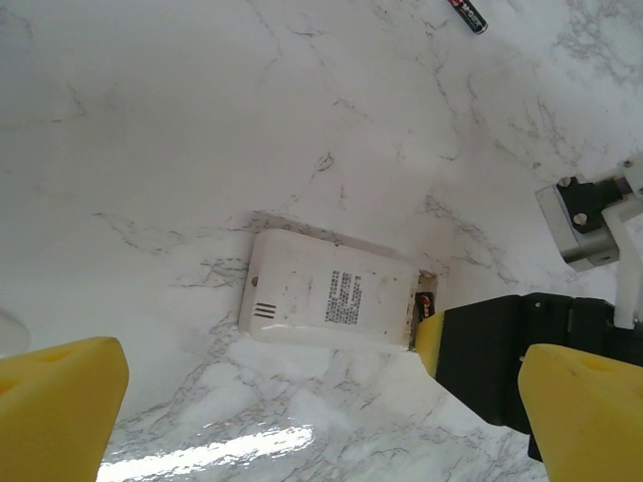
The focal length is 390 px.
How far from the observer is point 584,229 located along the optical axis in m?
0.181

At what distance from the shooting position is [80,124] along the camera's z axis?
154 millimetres

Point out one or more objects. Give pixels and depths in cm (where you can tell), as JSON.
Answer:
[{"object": "loose battery", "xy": [467, 13]}, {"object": "printed block", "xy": [345, 297], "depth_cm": 20.1}]

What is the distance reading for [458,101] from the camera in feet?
0.938

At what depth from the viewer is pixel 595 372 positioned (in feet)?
0.250

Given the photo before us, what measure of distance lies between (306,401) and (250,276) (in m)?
0.076

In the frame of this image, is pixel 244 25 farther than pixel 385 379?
No

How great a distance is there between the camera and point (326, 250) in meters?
0.197

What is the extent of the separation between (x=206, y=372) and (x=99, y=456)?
3.65 inches

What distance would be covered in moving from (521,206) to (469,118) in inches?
3.63

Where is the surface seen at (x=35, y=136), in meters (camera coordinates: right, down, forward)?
(-0.107, -0.039, 0.146)

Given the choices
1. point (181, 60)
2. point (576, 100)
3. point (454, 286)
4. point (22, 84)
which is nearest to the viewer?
point (22, 84)

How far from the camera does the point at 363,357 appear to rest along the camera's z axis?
0.228 meters

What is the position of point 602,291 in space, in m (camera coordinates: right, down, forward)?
(0.295, 0.055, 0.408)

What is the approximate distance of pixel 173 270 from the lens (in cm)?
17.2

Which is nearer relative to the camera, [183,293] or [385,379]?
[183,293]

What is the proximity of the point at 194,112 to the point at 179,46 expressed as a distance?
0.099 feet

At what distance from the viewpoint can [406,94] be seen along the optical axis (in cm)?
25.6
